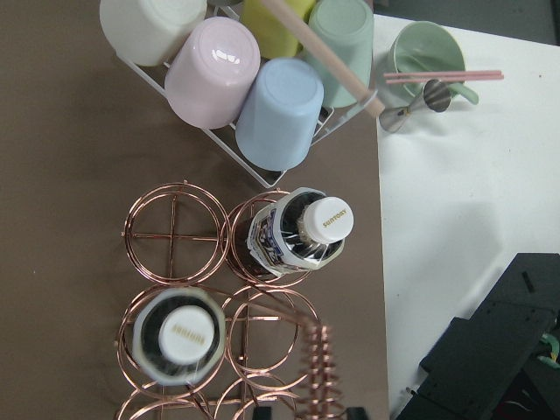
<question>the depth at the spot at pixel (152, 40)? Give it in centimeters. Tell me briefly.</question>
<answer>32.9 cm from the camera.</answer>
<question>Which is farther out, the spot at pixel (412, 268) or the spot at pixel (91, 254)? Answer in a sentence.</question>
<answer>I'd go with the spot at pixel (412, 268).</answer>
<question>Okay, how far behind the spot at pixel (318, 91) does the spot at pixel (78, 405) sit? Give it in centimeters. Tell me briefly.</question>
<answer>About 7.0 cm.</answer>
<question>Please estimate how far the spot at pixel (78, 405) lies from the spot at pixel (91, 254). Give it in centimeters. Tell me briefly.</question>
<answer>roughly 15.2 cm</answer>
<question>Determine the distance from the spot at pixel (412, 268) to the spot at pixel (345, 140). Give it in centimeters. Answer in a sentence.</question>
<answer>I'd say 25.9 cm.</answer>
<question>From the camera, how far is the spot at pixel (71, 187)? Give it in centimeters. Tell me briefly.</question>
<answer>42.3 cm from the camera.</answer>
